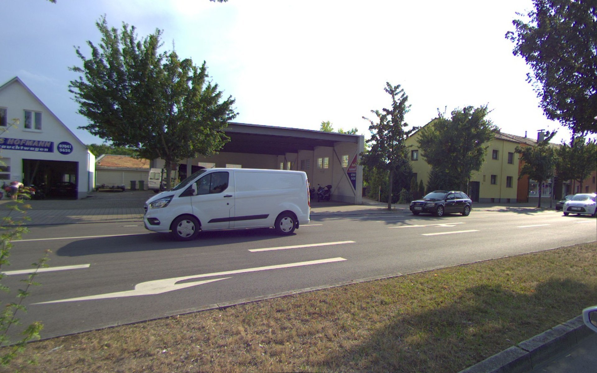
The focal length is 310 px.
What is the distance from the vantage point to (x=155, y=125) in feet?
41.5

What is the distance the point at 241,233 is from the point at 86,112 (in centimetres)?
811

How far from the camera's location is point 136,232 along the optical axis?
29.0 feet

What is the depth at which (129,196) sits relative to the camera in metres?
20.4

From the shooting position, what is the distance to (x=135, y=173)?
1437 inches

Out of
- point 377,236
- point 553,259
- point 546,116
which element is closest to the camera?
point 553,259

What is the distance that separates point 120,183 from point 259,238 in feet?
86.6

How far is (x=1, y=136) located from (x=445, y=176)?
36736 mm

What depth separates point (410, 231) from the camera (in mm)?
10041

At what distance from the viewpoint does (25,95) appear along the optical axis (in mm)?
21113

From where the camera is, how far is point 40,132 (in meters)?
21.6

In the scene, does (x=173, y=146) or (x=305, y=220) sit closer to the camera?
(x=305, y=220)

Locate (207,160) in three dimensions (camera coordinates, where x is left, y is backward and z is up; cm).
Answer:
(1142, -3736, 326)

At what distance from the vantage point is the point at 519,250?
6730 mm

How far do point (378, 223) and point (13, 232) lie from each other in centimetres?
1159

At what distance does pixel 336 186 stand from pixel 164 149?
16.2m

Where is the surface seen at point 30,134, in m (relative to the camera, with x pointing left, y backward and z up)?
(18.86, -21.34, 3.66)

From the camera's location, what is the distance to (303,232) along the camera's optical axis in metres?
9.45

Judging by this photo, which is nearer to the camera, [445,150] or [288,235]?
[288,235]

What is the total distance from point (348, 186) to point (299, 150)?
35.2 ft

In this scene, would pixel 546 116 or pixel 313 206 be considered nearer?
pixel 546 116

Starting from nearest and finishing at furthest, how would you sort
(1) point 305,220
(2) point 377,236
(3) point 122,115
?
(2) point 377,236 → (1) point 305,220 → (3) point 122,115

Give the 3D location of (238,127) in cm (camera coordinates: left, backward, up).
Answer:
(380, -1885, 362)
